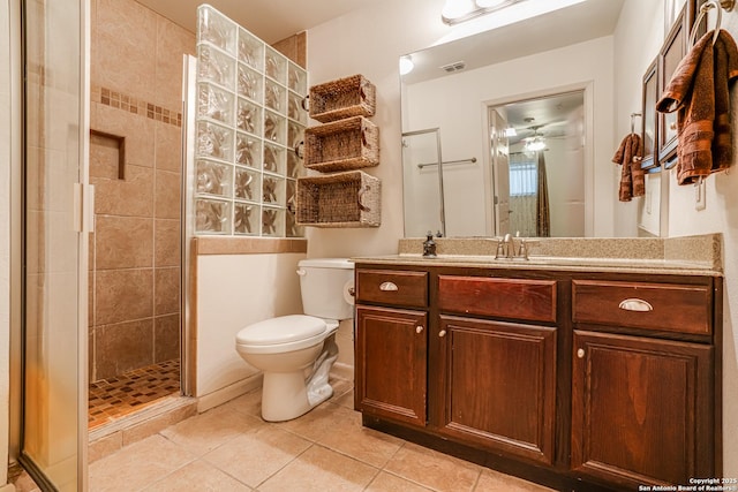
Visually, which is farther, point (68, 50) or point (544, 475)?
point (544, 475)

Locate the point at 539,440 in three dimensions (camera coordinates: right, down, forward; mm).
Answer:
(590, 676, 1196)

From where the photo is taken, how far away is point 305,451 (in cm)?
148

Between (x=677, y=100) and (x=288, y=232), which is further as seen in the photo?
(x=288, y=232)

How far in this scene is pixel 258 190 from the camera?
213 centimetres

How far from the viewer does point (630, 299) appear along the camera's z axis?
107cm

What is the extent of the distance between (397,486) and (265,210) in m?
1.64

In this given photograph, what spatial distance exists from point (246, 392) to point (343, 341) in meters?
0.65

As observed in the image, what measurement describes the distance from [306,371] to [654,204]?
1.87 meters

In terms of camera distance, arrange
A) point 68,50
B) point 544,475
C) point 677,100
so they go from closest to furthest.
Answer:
point 677,100 < point 68,50 < point 544,475

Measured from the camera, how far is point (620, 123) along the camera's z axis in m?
1.52

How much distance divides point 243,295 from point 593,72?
6.91 ft

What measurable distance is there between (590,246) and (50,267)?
214cm

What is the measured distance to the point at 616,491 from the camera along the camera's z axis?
1.13 m

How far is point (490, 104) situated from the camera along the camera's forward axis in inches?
71.4

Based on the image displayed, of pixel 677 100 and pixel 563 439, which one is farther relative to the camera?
pixel 563 439

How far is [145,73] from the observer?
2312 mm

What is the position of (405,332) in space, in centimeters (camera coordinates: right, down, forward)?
(16, 37, 147)

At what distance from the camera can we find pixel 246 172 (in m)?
2.05

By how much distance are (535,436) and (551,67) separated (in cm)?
163

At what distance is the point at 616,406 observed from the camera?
1079mm

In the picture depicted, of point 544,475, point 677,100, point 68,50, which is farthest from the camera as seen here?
point 544,475

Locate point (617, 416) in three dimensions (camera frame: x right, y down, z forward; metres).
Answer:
(0.78, 0.53, 1.08)
